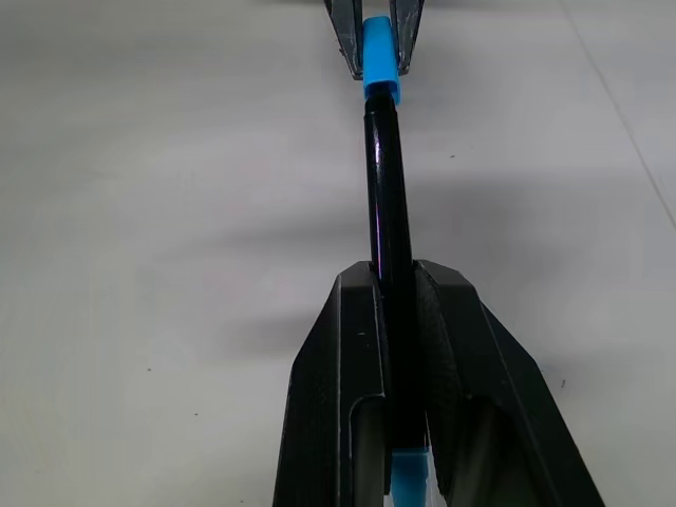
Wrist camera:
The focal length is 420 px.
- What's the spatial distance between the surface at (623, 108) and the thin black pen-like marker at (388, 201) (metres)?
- 0.263 m
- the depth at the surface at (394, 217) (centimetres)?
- 9.6 cm
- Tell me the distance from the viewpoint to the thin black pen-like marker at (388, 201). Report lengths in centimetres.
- 9.7 cm
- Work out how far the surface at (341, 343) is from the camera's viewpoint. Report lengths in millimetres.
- 66 mm
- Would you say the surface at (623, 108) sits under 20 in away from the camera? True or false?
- true
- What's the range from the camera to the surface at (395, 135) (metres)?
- 0.103 m
